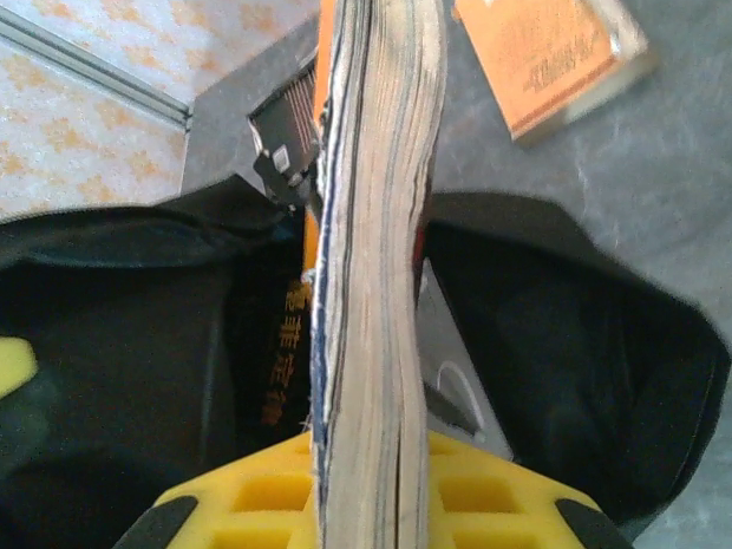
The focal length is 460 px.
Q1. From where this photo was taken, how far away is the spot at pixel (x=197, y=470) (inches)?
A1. 8.1

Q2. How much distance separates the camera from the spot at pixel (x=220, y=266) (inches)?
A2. 9.6

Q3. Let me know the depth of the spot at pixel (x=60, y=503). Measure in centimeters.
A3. 17.9

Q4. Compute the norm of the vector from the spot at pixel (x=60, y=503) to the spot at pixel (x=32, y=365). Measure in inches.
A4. 2.1

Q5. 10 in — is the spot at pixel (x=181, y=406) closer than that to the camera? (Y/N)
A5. Y

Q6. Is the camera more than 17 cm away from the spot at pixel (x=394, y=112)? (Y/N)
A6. N

